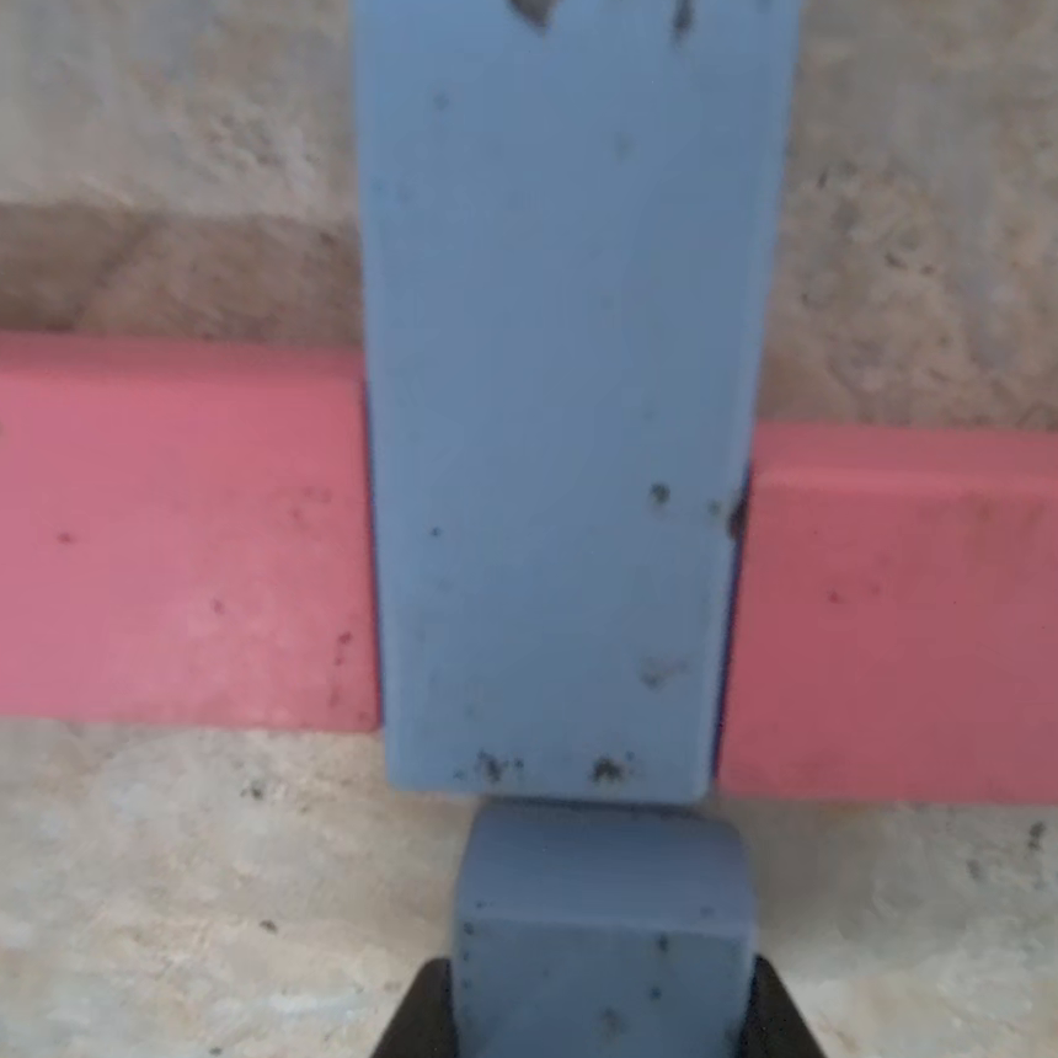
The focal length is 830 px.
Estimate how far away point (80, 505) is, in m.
0.06
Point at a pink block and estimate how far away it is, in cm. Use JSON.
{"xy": [1035, 616], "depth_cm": 6.7}
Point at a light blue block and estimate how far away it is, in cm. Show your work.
Pixel: (600, 955)
Opposite edges: (455, 1005), (744, 1012)
Span in pixels = √((744 - 455)² + (1012 - 1005)²) = 289 px
Physical span ≈ 2.7 cm
Depth = focal length · physical span / span in pixels = 830 · 2.7 / 289 = 7.8 cm
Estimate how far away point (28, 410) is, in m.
0.06
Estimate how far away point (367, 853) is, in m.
0.09
